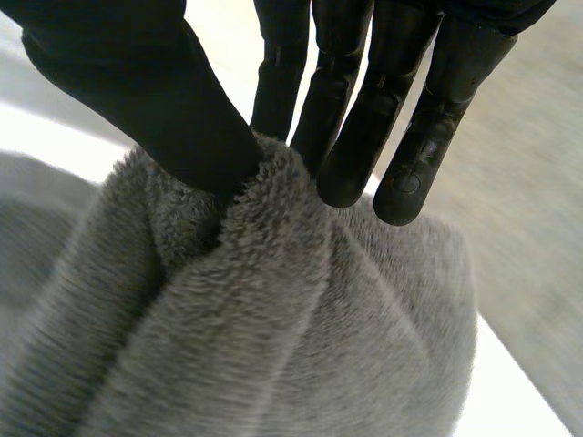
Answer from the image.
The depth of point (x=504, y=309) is 63.0 cm.
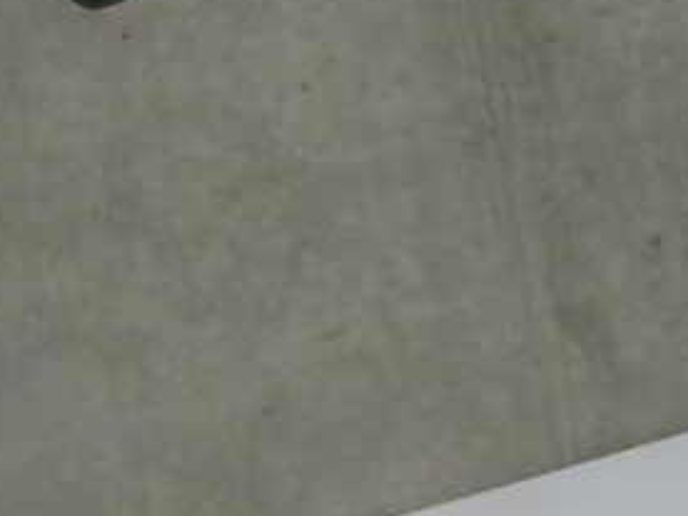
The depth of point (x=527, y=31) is 69.4 cm.
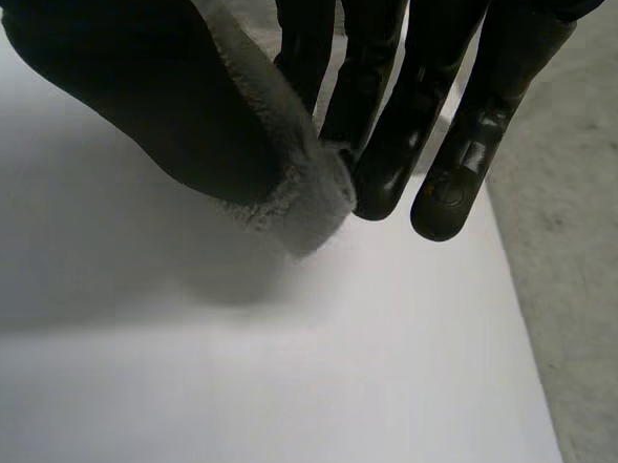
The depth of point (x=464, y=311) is 43.3 cm.
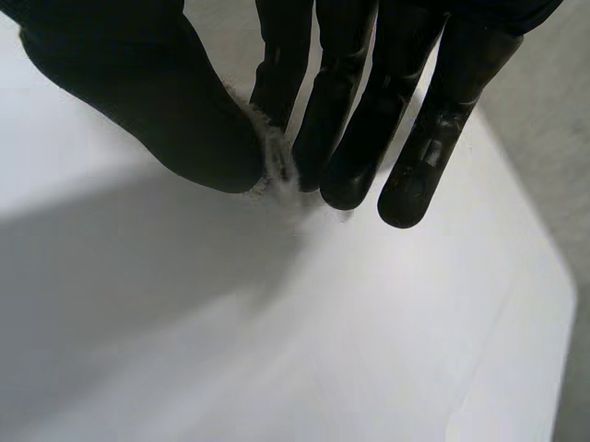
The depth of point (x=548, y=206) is 57.9 cm.
